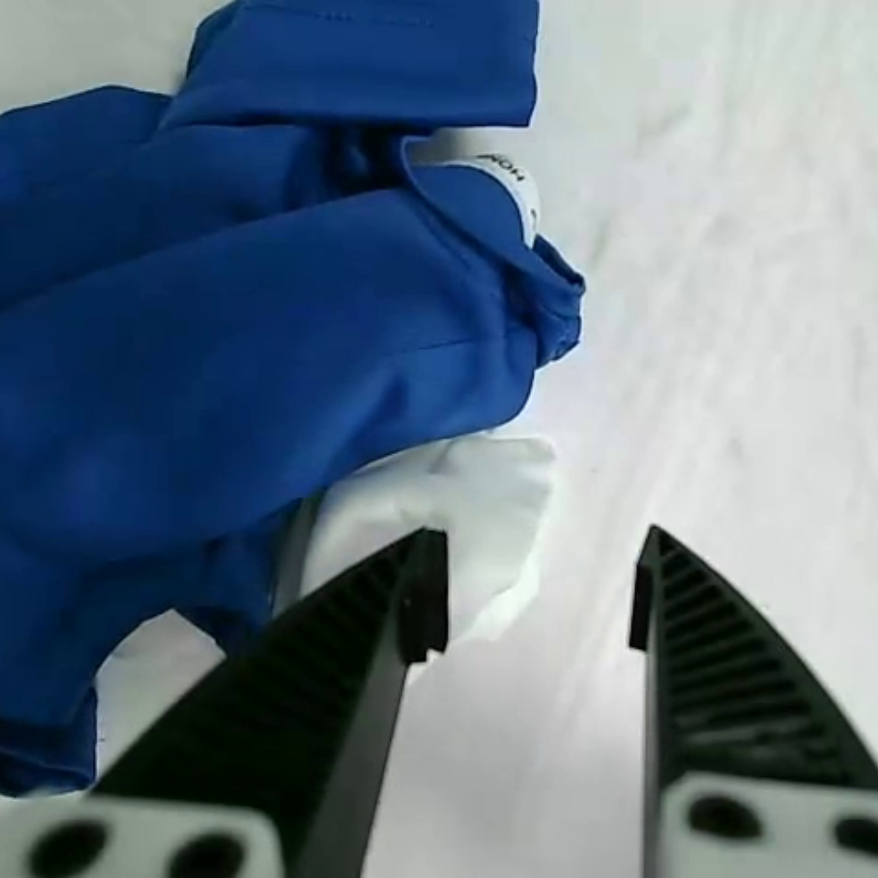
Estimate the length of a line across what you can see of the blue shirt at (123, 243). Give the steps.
Physical size ≈ 12.8 cm
Edge pixels: (10, 112), (330, 483)
Size in the image = √((330 − 10)² + (483 − 112)²) = 490 px
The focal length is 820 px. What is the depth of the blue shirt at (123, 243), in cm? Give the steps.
Distance from the camera = focal length × physical size ÷ size in the image = 820 × 12.8 ÷ 490 = 21.4 cm
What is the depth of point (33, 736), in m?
0.206
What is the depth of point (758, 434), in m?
0.237
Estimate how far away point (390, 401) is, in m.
0.207
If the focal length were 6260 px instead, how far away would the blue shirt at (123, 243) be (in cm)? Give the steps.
Distance from the camera = focal length × physical size ÷ size in the image = 6260 × 12.8 ÷ 490 = 163.5 cm
